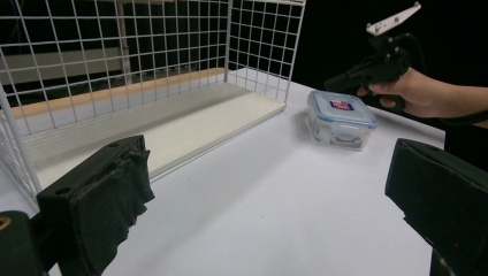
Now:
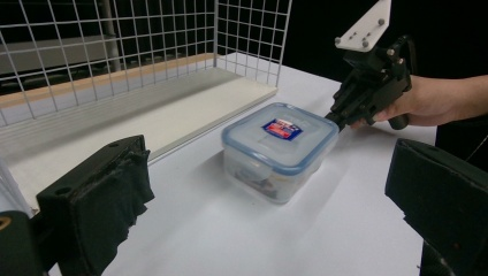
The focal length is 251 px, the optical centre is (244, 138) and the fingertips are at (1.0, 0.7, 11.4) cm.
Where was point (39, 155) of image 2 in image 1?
[60, 164]
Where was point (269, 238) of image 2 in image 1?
[276, 245]
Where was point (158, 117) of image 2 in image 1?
[171, 130]
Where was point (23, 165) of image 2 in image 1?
[45, 173]
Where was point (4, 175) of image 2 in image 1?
[31, 180]
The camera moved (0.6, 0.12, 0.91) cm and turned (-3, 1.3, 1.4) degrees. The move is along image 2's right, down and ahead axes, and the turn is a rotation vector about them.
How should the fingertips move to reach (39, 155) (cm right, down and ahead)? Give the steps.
In image 1: (60, 164)
Lens distortion: small, but the point shifts too little to triangulate reliably
Depth by eye ≈ 25.0 cm
Right of the camera ≈ -20.6 cm
Down from the camera ≈ 1.8 cm
From the fingertips = (right, down, depth) − fingertips = (-20.6, 1.8, 25.0) − (1.0, 0.7, 11.4) = (-21.6, 1.1, 13.6) cm
Would closing now pinch that exact spot? no
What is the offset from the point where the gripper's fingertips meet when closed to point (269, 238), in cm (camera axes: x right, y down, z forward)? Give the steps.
In image 1: (276, 245)
Lens distortion: small
With the camera's turn undone = (276, 245) rotated by (3, -1.3, -1.4) degrees = (272, 229)
Parallax in y = 229 − 238 = -9 px, too small to triangulate
Depth by eye ≈ 21.4 cm
Right of the camera = (x − centre x) × depth ÷ focal length = (269 − 244) × 21.4 ÷ 251 = 2.1 cm
Down from the camera = (y − centre y) × depth ÷ focal length = (238 − 138) × 21.4 ÷ 251 = 8.5 cm
From the fingertips = (right, down, depth) − fingertips = (2.1, 8.5, 21.4) − (1.0, 0.7, 11.4) = (1.1, 7.8, 10.0) cm
Would closing now pinch that exact spot? no
